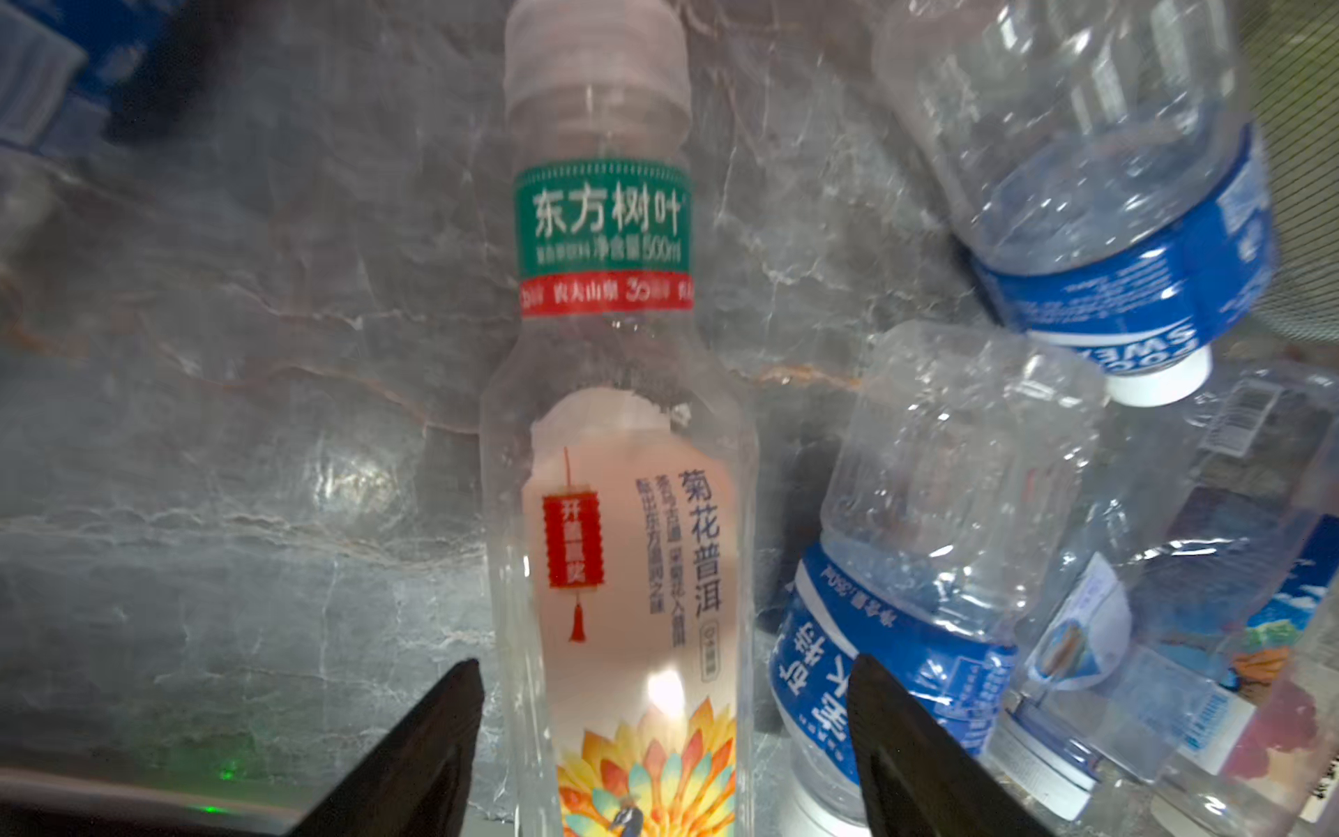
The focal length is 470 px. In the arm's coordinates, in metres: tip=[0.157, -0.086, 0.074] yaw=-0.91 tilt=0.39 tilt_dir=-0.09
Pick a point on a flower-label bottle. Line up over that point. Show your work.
Flower-label bottle: at (624, 581)
Spot straight below the gripper: (665, 680)
Offset right in the image ≈ -0.008 m
Offset up in the image ≈ 0.023 m
Image right, in the arm's axes = (cos(yaw), sin(yaw)) = (cos(-0.91), sin(-0.91)) = (0.614, -0.790)
Image up, in the arm's axes = (-sin(yaw), cos(yaw)) = (0.790, 0.614)
Move = offset right * image right + offset up * image up = -0.008 * (0.614, -0.790) + 0.023 * (0.790, 0.614) = (0.013, 0.020) m
Goal = tip + move = (0.157, -0.086) + (0.013, 0.020) = (0.170, -0.066) m
Length of the move = sqrt(0.013^2 + 0.020^2) = 0.024 m
Lined up before the move (within 0.02 m)? 0.024 >= 0.02, so no
